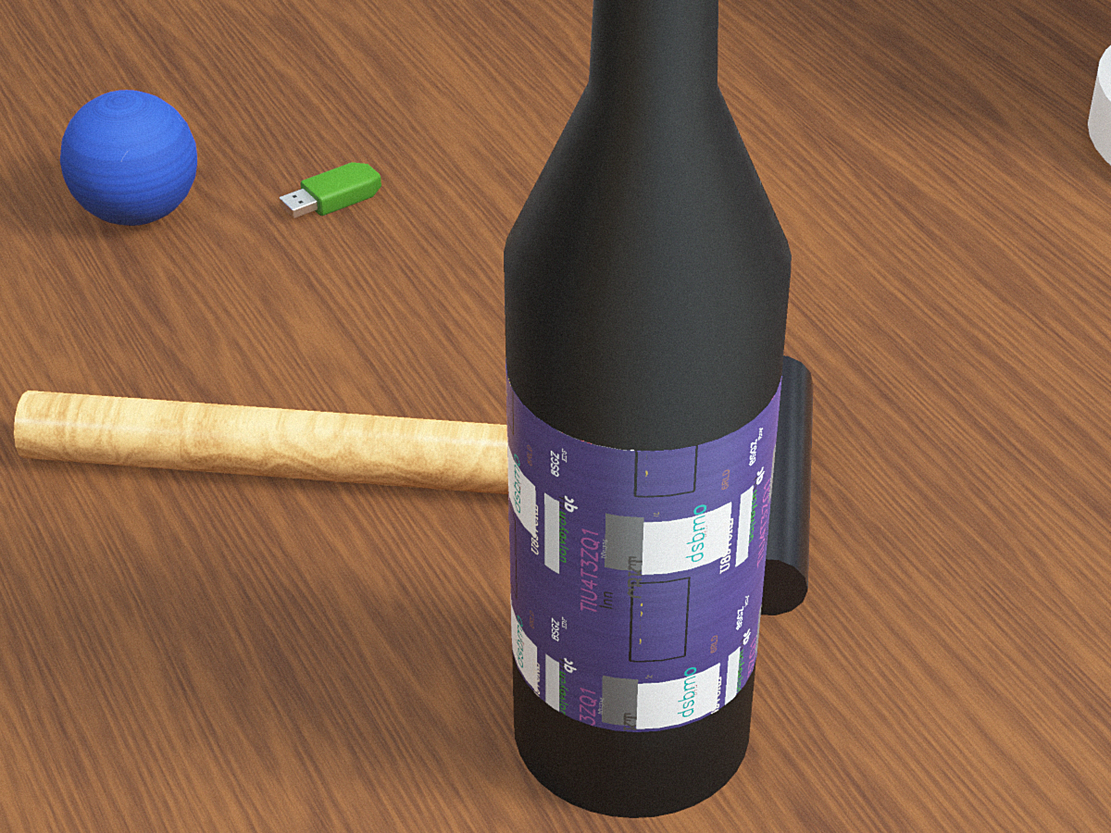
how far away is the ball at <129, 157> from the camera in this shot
The range from the camera to the ball at <129, 157> is 32.9 inches.
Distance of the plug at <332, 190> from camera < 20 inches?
nope
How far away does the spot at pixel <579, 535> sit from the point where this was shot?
By my estimate, the spot at pixel <579, 535> is 22.1 inches from the camera.
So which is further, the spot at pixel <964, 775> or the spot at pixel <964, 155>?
Between the spot at pixel <964, 775> and the spot at pixel <964, 155>, the object deeper in the scene is the spot at pixel <964, 155>.
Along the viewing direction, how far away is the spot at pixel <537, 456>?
The z-distance from the camera to the spot at pixel <537, 456> is 21.8 inches.
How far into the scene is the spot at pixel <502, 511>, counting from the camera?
The distance between the camera and the spot at pixel <502, 511> comes out to 29.1 inches.
